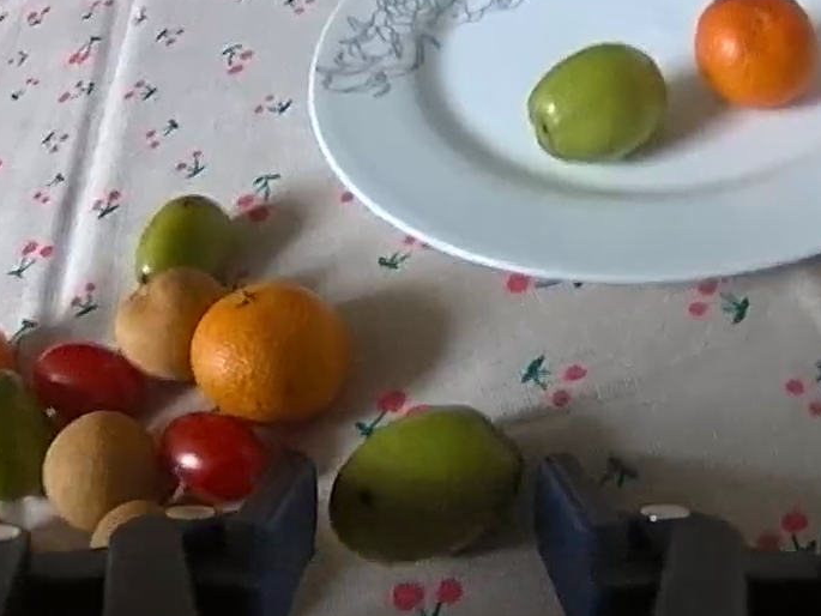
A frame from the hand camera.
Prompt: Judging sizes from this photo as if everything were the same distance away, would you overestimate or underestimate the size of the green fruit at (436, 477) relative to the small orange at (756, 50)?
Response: Overestimate.

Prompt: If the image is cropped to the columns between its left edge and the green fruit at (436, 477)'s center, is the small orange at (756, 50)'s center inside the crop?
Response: No.

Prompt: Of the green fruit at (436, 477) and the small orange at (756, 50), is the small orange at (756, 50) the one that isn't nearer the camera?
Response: Yes.

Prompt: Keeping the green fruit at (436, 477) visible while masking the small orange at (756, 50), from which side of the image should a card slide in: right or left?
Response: Right.

